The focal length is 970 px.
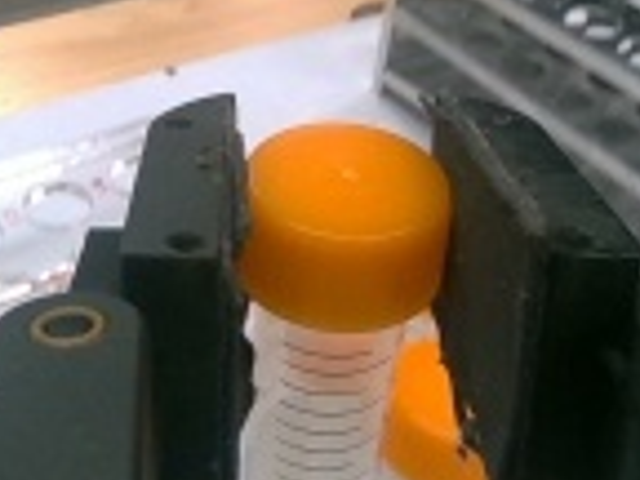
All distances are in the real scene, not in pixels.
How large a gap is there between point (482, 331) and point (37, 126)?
314 mm

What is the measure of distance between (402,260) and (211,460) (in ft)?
0.096

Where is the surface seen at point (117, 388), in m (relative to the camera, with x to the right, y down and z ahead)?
(-0.013, 0.010, 0.063)

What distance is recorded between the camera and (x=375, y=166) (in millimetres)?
105

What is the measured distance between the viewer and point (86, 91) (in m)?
0.428

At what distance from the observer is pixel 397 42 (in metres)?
0.396

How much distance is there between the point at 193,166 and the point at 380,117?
319 mm

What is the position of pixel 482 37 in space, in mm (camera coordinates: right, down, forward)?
(60, -76, 362)

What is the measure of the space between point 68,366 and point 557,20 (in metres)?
0.293

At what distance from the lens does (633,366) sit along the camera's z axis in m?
0.076

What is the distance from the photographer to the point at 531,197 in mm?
86

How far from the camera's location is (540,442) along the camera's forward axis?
0.083 metres

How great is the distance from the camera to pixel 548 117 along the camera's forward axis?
0.343 meters

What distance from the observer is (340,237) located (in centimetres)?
9.6

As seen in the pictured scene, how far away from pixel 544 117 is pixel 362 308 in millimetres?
261

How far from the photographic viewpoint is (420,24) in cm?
38.1

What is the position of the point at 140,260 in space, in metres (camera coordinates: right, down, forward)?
(-0.014, 0.002, 0.075)
